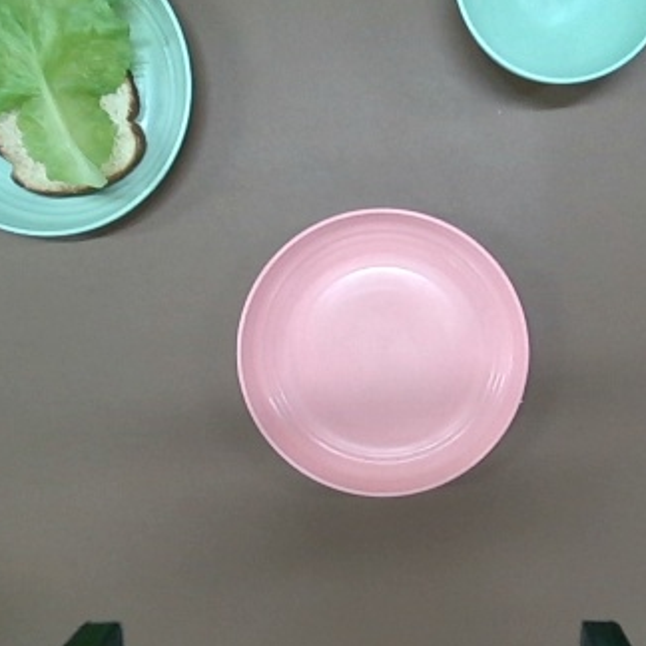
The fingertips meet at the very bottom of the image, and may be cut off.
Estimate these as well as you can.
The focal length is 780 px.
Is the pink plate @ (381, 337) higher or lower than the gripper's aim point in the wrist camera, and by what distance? 3.5 centimetres up
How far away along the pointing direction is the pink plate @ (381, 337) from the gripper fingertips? about 38.6 centimetres
